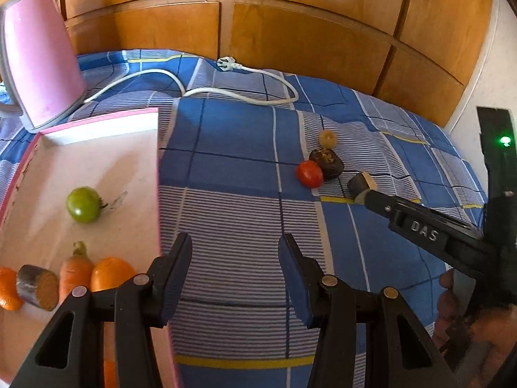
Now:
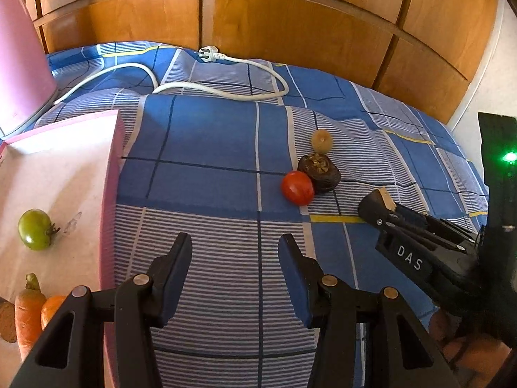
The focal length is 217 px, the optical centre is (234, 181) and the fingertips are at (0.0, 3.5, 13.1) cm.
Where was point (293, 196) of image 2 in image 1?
[306, 181]
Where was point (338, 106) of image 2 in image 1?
[341, 111]
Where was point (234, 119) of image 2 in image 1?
[254, 120]
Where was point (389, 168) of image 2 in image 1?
[385, 162]
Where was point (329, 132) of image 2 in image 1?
[334, 132]
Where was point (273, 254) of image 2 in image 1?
[292, 225]
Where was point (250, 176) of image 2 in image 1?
[271, 165]
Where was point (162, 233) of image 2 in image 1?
[202, 207]
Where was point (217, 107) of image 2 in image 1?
[240, 110]
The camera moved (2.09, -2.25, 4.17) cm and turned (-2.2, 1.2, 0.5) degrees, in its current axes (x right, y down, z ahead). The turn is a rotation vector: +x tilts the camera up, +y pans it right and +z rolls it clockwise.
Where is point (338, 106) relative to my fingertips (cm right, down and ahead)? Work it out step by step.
Match in image 1: (341, 111)
Lens distortion: too large to triangulate
Depth ~ 28.4 cm
Right of the camera ~ 15.6 cm
Down from the camera ~ -11.2 cm
From the fingertips = (right, down, depth) - fingertips = (15.6, -11.2, 28.4) - (0.0, 3.5, 13.1) = (15.6, -14.7, 15.3) cm
Between the fingers? no
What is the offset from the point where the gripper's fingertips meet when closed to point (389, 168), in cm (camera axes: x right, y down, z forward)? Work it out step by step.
Match in image 1: (385, 162)
Lens distortion: too large to triangulate
Depth ~ 21.8 cm
Right of the camera ~ 19.2 cm
Down from the camera ~ -1.5 cm
From the fingertips = (right, down, depth) - fingertips = (19.2, -1.5, 21.8) - (0.0, 3.5, 13.1) = (19.2, -5.0, 8.7) cm
Between the fingers? no
